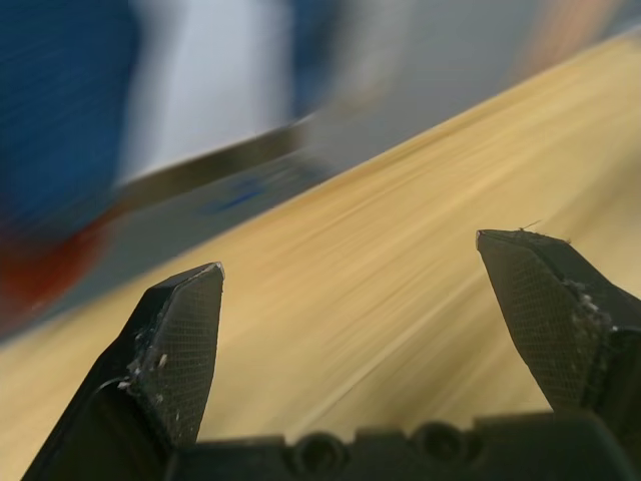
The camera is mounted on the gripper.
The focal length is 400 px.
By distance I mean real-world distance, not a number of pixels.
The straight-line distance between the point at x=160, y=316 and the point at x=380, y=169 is 21 cm.
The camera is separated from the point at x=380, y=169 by 26 cm.
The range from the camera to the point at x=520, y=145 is 30 cm.
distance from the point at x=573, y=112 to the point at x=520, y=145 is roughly 8 cm
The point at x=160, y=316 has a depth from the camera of 7 cm.
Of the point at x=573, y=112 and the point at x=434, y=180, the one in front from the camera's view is the point at x=434, y=180.
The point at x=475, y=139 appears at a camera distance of 30 cm.
